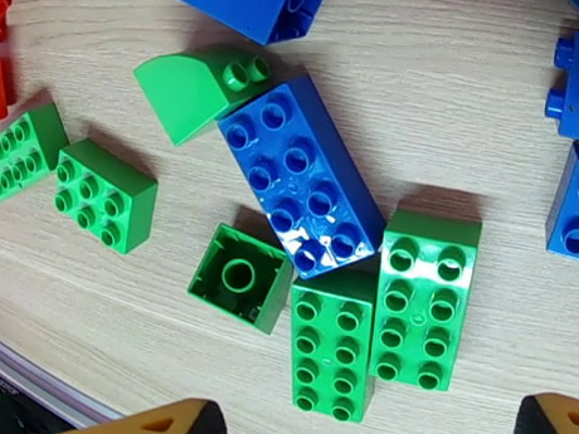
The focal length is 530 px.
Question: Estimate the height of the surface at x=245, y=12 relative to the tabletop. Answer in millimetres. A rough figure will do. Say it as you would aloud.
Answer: Thirty-two millimetres.

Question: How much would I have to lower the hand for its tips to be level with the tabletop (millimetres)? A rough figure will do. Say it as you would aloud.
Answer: One hundred four millimetres.

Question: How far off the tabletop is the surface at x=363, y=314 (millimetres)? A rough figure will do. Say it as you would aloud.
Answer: Nineteen millimetres.

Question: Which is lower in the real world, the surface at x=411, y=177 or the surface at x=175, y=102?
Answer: The surface at x=411, y=177.

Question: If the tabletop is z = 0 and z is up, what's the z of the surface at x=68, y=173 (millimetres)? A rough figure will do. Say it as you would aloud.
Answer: Twenty-two millimetres.

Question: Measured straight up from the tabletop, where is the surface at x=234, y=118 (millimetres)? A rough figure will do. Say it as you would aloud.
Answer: Twenty-one millimetres.

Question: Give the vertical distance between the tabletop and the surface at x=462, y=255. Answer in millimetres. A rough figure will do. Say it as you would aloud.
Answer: Twenty millimetres.

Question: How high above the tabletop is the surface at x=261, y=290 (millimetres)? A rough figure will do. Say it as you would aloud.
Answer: Sixteen millimetres.

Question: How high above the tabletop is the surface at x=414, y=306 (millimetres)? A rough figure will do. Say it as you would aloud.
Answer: Nineteen millimetres.

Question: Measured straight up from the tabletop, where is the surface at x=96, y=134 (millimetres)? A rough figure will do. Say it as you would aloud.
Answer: Zero millimetres.

